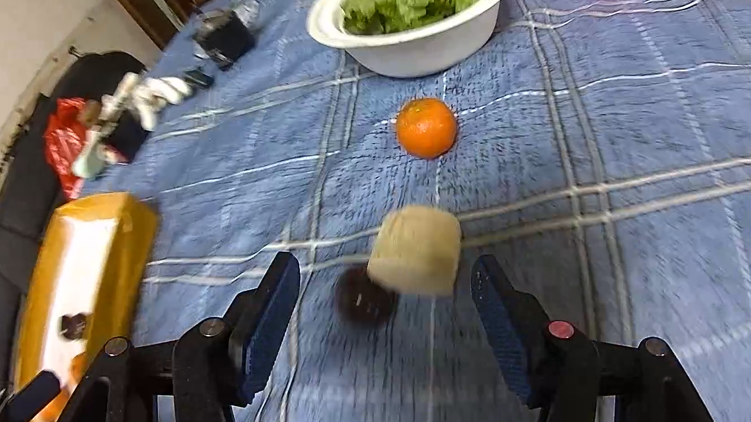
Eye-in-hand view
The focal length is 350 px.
The physical width of the orange comes out to 34 mm.
The dark fruit @ (x=363, y=304) measures 30 mm across.
The estimated distance from the dark fruit @ (x=363, y=304) to the orange @ (x=427, y=127) is 93 mm.
Of the pale fruit @ (x=416, y=250) and the orange, the one in front from the camera's view is the pale fruit.
